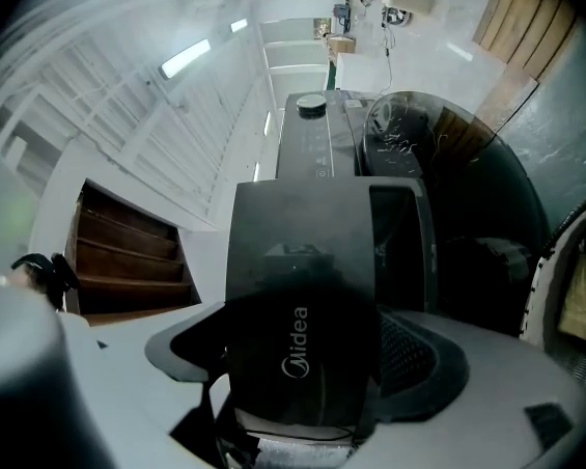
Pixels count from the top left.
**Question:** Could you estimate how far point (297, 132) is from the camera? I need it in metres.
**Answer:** Looks like 0.271 metres.

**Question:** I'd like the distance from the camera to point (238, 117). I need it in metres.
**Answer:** Depth: 3.191 metres.

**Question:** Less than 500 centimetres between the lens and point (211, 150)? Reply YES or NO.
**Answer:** YES

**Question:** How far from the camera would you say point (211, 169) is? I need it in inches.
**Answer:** It's about 102.0 inches away.

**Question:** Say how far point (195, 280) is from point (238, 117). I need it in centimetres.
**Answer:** I'd say 370.7 centimetres.

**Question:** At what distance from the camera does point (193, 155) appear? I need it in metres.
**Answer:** Somewhere near 2.093 metres.

